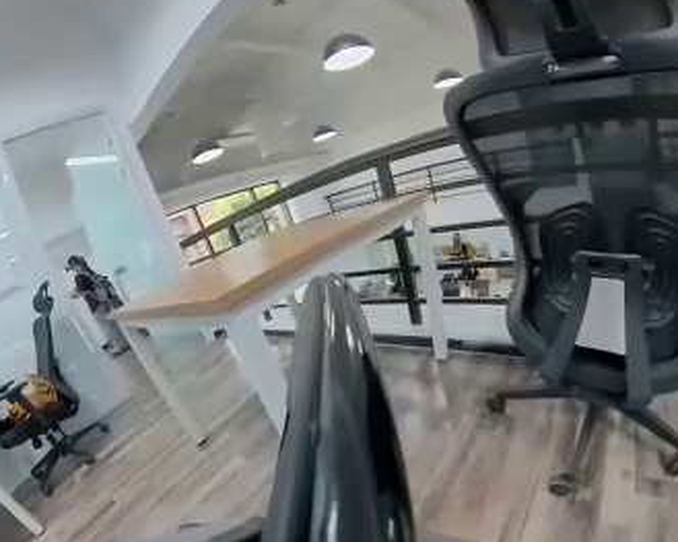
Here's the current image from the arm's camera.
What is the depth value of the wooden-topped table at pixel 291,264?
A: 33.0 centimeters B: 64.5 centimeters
B
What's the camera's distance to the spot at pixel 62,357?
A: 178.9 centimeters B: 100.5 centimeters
A
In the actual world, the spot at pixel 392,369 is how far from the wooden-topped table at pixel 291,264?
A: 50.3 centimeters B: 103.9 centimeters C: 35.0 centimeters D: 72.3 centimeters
B
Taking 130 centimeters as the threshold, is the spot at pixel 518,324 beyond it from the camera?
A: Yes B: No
B
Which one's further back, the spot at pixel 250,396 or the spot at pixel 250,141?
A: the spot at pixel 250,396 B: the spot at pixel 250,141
B
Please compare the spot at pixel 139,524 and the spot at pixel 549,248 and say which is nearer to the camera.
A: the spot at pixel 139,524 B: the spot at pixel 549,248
B
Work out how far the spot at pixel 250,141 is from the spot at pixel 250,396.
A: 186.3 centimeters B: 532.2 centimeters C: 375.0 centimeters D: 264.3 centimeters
B
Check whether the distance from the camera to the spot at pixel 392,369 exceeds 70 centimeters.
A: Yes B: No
A
